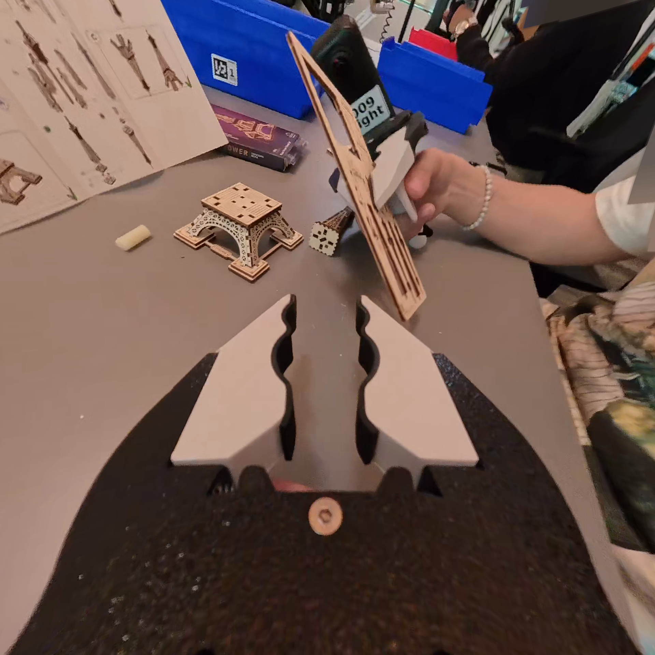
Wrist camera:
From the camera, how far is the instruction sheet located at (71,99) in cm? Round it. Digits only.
22
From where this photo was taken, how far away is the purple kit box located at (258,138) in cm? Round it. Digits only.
35
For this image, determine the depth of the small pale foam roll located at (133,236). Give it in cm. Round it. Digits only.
22
